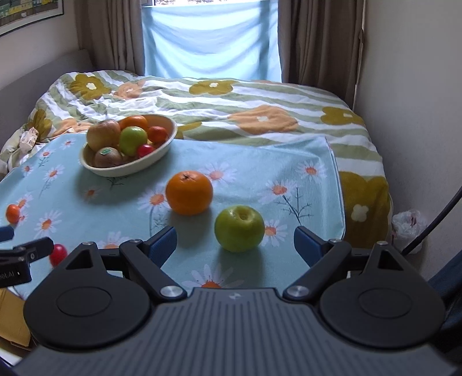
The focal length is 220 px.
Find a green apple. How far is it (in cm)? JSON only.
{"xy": [239, 228], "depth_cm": 20.9}
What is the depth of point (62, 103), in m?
0.976
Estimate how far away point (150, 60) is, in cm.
155.3
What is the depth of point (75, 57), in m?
1.195
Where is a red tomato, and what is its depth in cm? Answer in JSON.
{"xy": [58, 254], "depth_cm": 19.0}
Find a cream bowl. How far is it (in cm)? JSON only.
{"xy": [162, 150], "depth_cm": 33.8}
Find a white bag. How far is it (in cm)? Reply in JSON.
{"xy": [409, 224], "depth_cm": 53.3}
